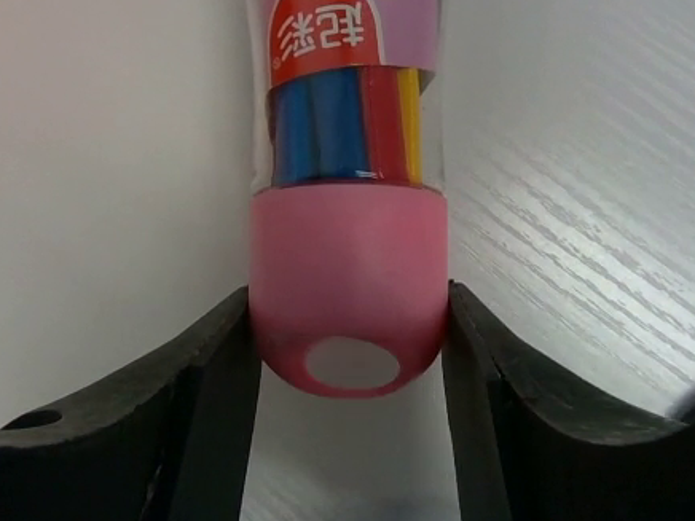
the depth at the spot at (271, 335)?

12.8 centimeters.

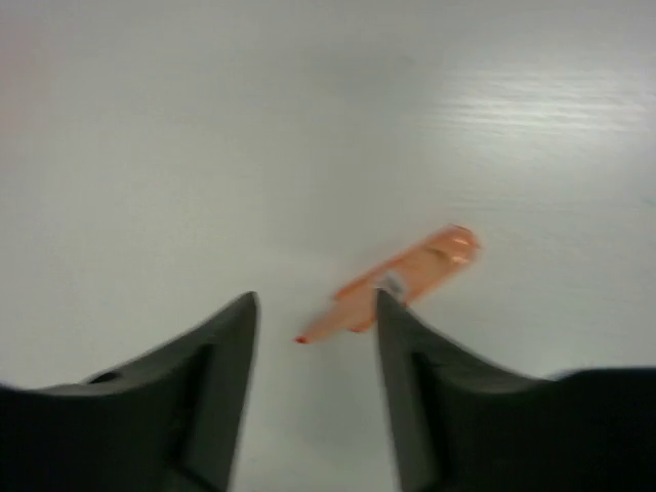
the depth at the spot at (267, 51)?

24.4 centimeters.

